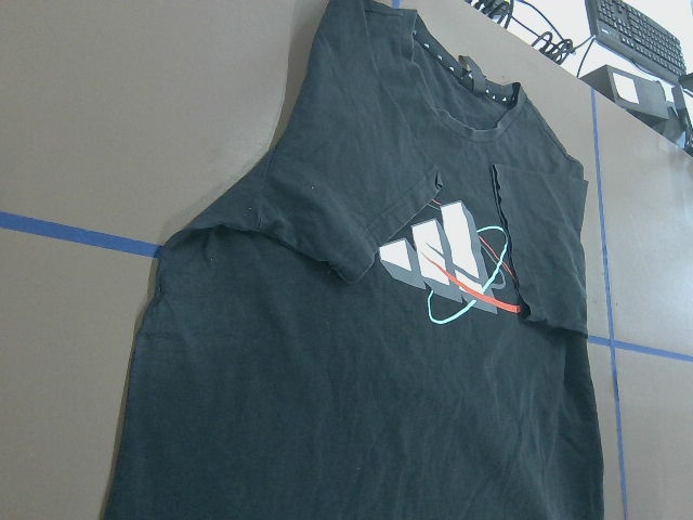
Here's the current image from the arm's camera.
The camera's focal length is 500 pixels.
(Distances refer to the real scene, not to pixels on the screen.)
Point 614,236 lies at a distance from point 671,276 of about 6.8in.
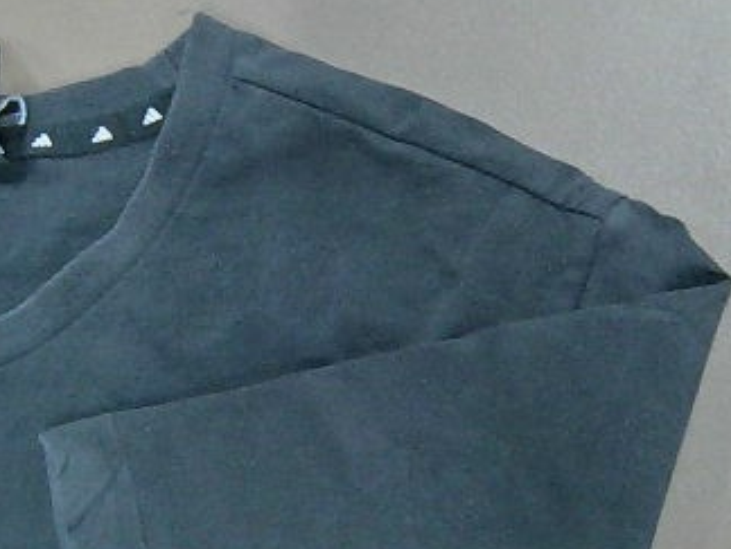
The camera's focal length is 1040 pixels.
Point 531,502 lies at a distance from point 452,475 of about 0.9in.
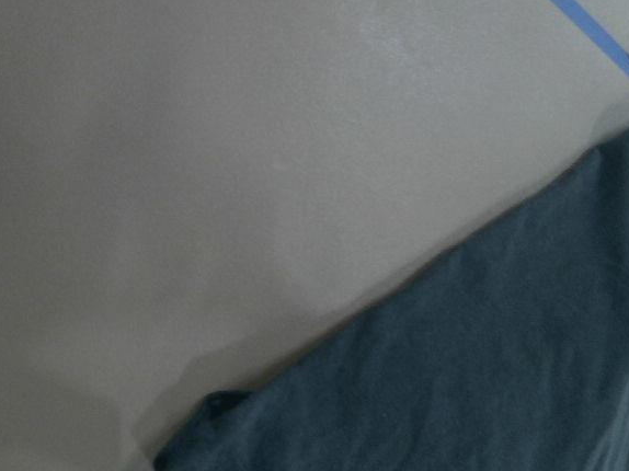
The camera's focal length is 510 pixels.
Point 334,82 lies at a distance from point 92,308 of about 4.5in.
